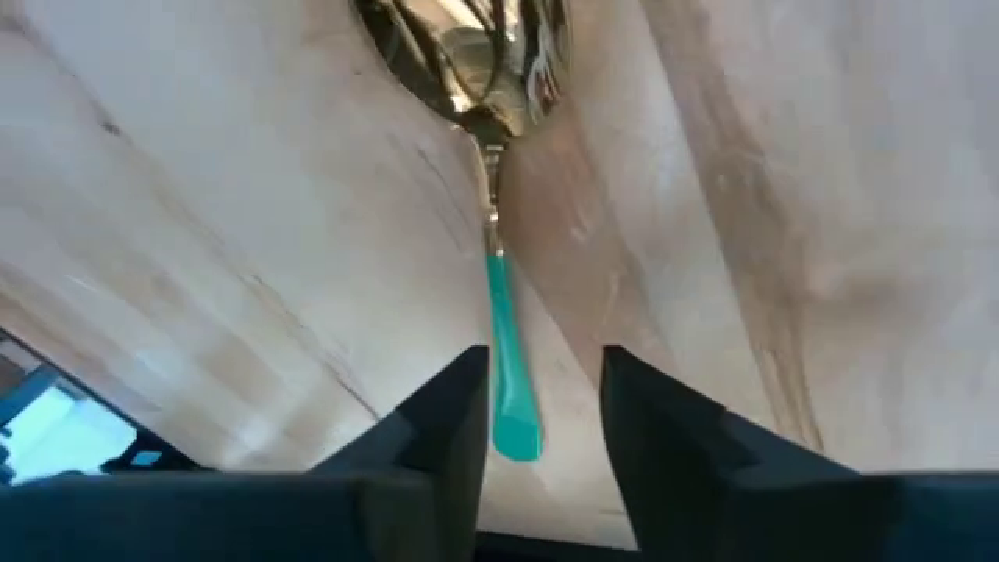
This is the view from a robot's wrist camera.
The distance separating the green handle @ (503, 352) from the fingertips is 31 millimetres.
